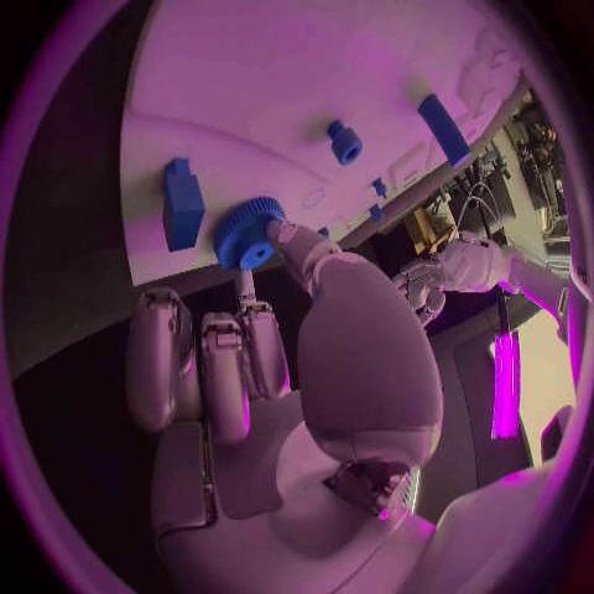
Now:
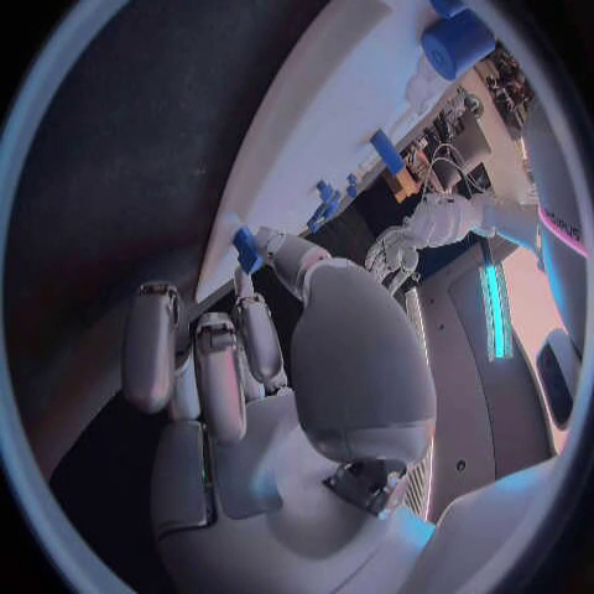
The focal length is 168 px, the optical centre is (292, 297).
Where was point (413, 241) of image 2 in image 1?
[441, 281]
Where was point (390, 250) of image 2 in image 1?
[414, 285]
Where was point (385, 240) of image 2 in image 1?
[410, 273]
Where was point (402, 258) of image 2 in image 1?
[427, 296]
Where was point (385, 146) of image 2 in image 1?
[441, 116]
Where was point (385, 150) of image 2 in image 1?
[441, 121]
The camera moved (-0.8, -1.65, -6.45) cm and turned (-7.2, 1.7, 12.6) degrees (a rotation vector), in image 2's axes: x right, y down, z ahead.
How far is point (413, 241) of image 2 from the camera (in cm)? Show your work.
In image 1: (441, 281)
Lens distortion: too large to triangulate
Estimated depth ≈ 31.9 cm
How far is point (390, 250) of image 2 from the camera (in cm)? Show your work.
In image 1: (414, 285)
Lens distortion: too large to triangulate
Estimated depth ≈ 36.5 cm
